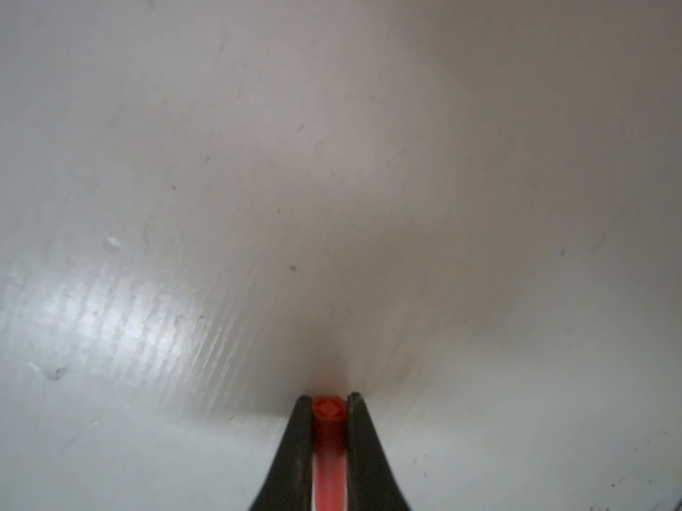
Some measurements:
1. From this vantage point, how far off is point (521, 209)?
Roughly 10 centimetres from the viewpoint.
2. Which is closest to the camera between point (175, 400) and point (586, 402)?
Looks like point (175, 400).
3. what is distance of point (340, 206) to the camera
Point (340, 206) sits about 8 centimetres away.
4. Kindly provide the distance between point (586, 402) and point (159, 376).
About 17 centimetres apart.
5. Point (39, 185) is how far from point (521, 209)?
approx 13 centimetres
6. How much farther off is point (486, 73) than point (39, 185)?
2 centimetres behind.
